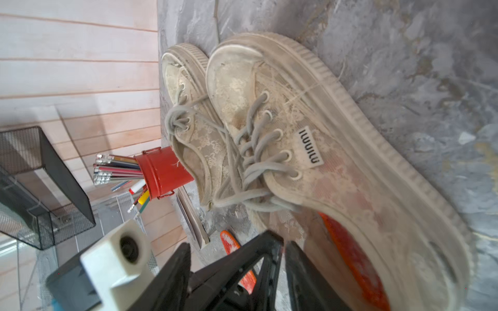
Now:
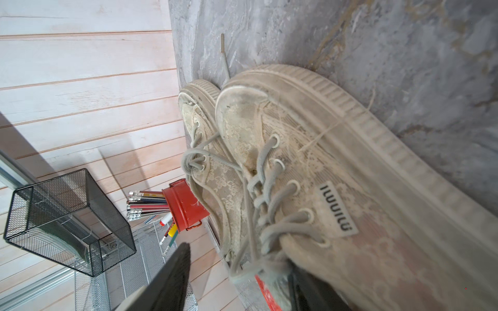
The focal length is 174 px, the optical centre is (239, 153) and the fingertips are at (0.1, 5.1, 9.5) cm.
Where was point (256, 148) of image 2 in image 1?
[244, 105]
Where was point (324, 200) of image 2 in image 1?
[301, 142]
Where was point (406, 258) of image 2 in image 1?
[353, 177]
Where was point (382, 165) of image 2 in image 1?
[344, 119]
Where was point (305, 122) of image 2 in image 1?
[293, 81]
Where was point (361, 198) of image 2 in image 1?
[329, 139]
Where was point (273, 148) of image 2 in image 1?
[263, 103]
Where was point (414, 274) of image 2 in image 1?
[357, 186]
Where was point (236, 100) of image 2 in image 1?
[232, 58]
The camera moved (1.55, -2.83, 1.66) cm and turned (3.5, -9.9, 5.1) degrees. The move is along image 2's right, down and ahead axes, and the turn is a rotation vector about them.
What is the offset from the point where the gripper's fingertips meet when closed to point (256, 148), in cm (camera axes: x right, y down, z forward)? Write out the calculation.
In image 1: (244, 105)
Lens distortion: small, but non-square pixels can throw off triangulation
Depth by eye ~ 13.7 cm
Right of the camera = (x - centre x) * depth / focal length = (256 - 239) * 13.7 / 174 = 1.3 cm
Down from the camera = (y - centre y) * depth / focal length = (148 - 153) * 13.7 / 174 = -0.4 cm
From the fingertips = (right, down, depth) - fingertips = (1.3, -0.4, 13.7) - (0.1, 5.1, 9.5) = (1.2, -5.5, 4.2) cm
Between the fingers? no
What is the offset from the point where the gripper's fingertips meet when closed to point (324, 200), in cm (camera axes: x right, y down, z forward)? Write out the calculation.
In image 1: (301, 142)
Lens distortion: small
Without the rotation = (301, 142) rotated by (-3.5, 9.9, -5.1) degrees = (336, 145)
Shift in y = 145 - 200 = -55 px
Pixels from centre = 145 - 153 = -8 px
Depth = (focal length * move down - pixels from centre * move ahead) / shift = (174 * (-2.83) - (-8) * 1.66) / (-55) = (-492.42 - (-13.28)) / (-55) = -479.14 / (-55) = 8.7 cm
Right of the camera ~ 4.3 cm
Down from the camera ~ 2.2 cm
From the fingertips = (right, down, depth) - fingertips = (4.3, 2.2, 8.7) - (0.1, 5.1, 9.5) = (4.2, -2.9, -0.8) cm
Between the fingers? no
